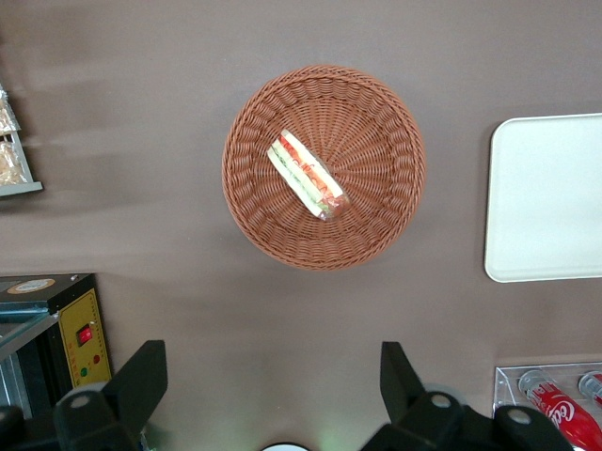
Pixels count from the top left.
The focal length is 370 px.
Q: Measure how far the sandwich at column 307, row 176 and the tray at column 546, row 198 are from each other.
A: ~40.1 cm.
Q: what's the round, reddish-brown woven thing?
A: a wicker basket
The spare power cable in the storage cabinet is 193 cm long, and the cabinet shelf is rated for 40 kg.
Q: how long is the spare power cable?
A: The spare power cable is 193 cm long.
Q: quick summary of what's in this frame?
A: A wrist-camera view looks down on a gray table with food, drinks, a machine and other items laid out around the gripper.
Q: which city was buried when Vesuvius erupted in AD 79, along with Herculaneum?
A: Pompeii was buried in that eruption.
Q: Find the depth of the basket at column 377, row 226.
A: ~57.1 cm.
